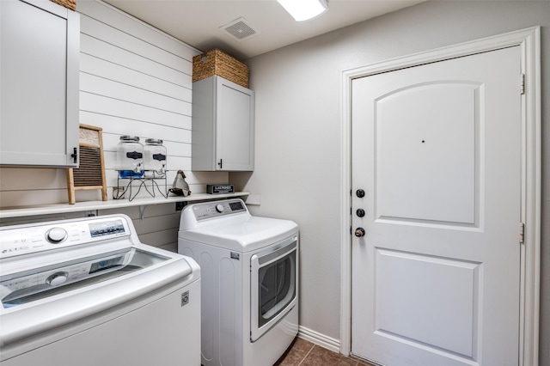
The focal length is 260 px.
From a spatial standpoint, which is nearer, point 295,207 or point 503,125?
point 503,125

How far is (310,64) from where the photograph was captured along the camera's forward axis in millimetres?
2197

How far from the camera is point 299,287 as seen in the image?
88.4 inches

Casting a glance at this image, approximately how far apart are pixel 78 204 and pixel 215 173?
3.99ft

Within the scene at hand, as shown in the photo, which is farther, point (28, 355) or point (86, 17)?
point (86, 17)

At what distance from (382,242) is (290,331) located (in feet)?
3.24

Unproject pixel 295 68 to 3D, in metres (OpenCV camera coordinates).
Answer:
(0.17, -0.99, 2.28)

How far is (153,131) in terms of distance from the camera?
2.04 metres

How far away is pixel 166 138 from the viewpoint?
213 centimetres

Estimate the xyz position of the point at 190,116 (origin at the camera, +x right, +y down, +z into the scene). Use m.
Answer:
(-0.75, -0.59, 2.34)

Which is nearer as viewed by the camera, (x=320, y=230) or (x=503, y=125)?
(x=503, y=125)

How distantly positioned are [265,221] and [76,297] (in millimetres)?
1428

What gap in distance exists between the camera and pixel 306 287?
2215 mm

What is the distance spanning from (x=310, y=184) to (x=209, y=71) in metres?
1.27

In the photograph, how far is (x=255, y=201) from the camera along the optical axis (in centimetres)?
251

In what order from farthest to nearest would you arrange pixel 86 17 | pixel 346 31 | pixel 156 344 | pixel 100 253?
pixel 346 31
pixel 86 17
pixel 100 253
pixel 156 344

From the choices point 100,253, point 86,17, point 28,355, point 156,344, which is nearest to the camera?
point 28,355

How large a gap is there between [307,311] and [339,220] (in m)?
0.84

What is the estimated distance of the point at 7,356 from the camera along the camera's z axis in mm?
733

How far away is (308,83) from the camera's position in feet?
7.25

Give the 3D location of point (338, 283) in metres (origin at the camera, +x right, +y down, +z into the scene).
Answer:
(0.49, 0.79, 2.06)

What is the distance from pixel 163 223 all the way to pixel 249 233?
81cm

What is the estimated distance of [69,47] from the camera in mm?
1311
